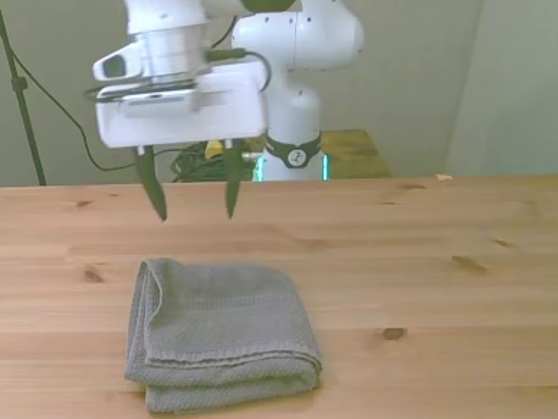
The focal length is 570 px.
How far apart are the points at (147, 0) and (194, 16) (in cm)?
5.2
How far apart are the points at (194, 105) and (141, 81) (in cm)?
6.6
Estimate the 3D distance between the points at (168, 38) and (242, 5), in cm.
10.2
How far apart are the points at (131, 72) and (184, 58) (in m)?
0.06
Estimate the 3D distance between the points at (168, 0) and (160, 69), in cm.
6.9
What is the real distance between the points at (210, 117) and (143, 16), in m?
0.13
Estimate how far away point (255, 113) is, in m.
0.62
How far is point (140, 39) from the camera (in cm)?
60.3
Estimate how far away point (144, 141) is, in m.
0.67
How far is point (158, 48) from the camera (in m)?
0.60
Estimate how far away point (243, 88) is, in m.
0.61
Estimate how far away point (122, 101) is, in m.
0.66
